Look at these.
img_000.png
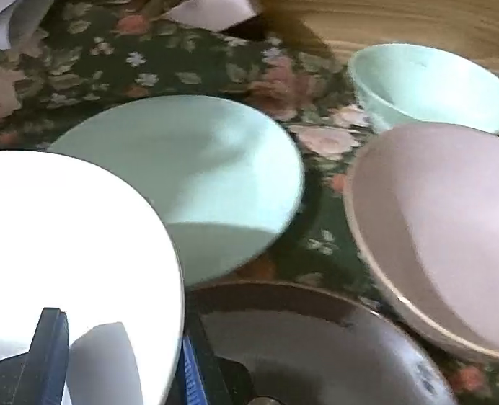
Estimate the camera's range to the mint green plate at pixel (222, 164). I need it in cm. 31.1
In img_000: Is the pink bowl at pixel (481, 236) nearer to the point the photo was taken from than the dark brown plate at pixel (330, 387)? no
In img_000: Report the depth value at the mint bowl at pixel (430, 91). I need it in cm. 37.5
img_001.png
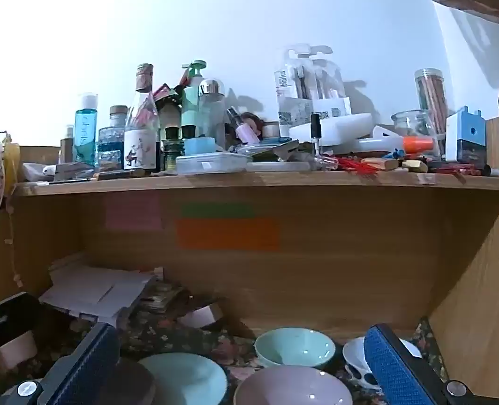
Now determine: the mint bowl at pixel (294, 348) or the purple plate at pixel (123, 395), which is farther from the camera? mint bowl
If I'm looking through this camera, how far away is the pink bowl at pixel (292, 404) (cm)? 34.5
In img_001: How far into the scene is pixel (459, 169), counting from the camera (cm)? 27.2
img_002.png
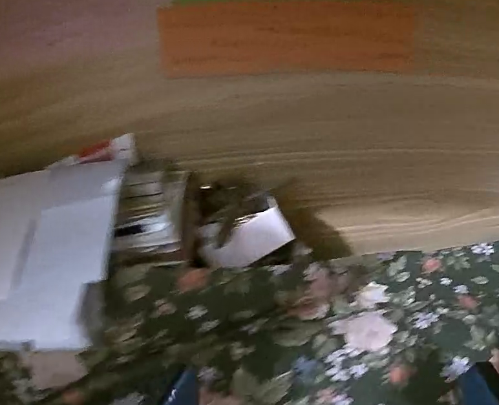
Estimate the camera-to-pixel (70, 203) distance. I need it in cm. 26.4
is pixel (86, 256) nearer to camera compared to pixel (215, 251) yes
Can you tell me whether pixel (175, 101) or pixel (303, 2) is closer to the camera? pixel (303, 2)
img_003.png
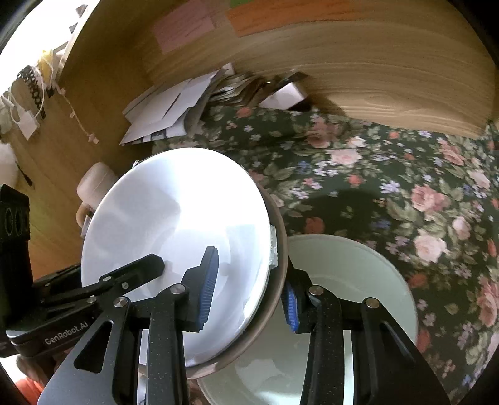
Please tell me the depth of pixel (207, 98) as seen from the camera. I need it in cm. 26.0
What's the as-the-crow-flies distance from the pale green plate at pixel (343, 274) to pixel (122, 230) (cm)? 20.3
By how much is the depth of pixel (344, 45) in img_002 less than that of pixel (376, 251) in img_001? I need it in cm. 19.2
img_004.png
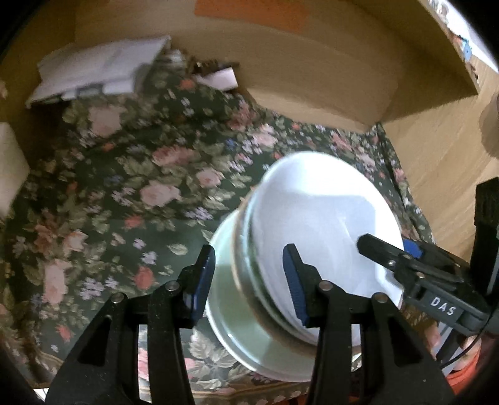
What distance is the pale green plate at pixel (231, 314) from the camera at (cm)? 12.4
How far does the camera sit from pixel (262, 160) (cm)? 29.0
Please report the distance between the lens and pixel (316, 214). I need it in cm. 15.8
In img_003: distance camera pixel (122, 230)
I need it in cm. 14.2
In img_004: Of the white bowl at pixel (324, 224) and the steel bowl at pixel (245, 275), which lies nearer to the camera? steel bowl
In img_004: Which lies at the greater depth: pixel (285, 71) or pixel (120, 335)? pixel (285, 71)
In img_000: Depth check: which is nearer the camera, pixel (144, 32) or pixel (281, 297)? pixel (281, 297)
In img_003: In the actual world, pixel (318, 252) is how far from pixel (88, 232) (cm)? 20.2
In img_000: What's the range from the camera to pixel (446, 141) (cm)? 25.8
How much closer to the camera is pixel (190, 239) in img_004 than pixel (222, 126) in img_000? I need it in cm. 15.3
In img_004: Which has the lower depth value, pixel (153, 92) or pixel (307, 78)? pixel (153, 92)
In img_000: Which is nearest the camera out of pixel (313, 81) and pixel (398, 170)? pixel (398, 170)
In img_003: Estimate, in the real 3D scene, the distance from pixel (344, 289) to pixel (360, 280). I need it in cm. 1.7
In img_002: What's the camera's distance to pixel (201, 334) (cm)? 29.7
